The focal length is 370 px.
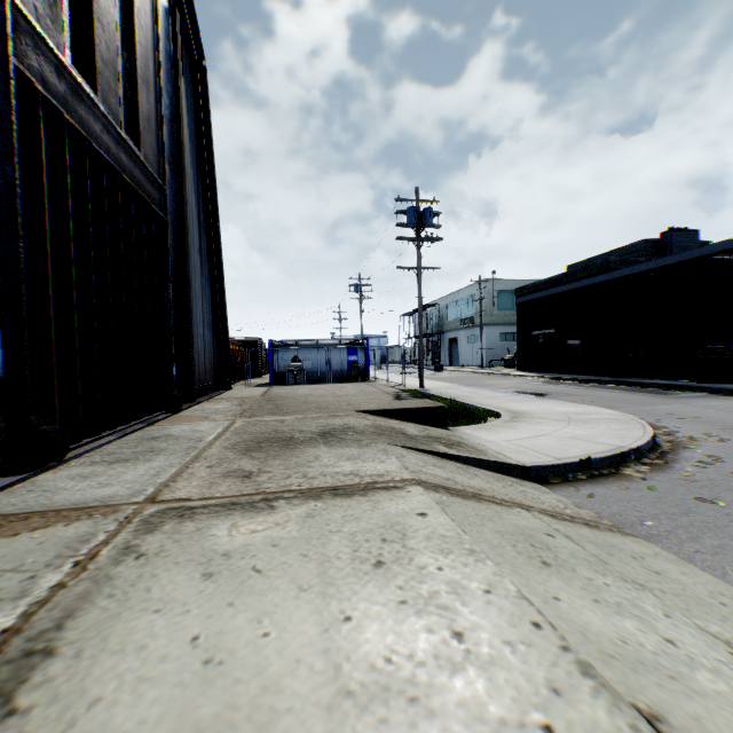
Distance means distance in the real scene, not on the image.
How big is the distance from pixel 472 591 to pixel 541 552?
868mm

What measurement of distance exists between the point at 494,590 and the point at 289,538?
1.24 meters

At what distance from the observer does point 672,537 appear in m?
3.55

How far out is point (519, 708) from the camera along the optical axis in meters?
1.17

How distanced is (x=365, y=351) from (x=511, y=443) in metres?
19.9

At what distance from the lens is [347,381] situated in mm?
24578

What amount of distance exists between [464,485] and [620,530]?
5.19ft

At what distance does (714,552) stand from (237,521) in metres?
4.11

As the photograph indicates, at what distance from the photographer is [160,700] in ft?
4.05

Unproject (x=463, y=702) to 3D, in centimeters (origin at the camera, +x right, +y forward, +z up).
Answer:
(32, 120, -110)

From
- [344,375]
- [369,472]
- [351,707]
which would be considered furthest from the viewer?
[344,375]

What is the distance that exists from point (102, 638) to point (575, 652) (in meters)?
1.89

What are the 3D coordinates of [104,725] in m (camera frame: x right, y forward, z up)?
(-0.82, 1.15, -1.13)

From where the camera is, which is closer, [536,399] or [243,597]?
[243,597]

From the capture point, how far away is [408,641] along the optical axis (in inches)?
57.3

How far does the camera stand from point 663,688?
1301 millimetres

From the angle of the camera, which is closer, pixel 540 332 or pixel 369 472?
pixel 369 472

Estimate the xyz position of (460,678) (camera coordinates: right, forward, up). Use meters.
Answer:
(0.33, 1.28, -1.09)

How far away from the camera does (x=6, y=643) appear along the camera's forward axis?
4.96 feet

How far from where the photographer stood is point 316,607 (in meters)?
1.67

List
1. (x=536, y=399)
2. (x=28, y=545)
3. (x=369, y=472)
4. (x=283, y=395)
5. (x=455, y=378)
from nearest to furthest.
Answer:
(x=28, y=545)
(x=369, y=472)
(x=283, y=395)
(x=536, y=399)
(x=455, y=378)

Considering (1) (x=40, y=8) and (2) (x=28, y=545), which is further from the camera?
(1) (x=40, y=8)

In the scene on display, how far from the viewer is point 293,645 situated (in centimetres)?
146
